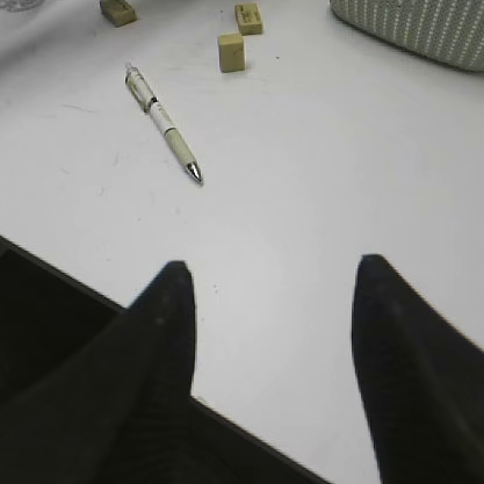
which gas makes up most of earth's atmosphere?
Nitrogen
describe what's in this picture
A white surface with a pen, a few small tan blocks and part of a grey textured object at the top right, seen between two dark gripper fingers.
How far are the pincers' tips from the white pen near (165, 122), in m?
around 0.350 meters
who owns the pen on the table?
Can't tell who owns the pen from a photo.
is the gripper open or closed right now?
The gripper is open, with a wide gap between its two fingers.
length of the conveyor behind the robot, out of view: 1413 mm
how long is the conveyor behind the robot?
The conveyor is 1413 mm long.
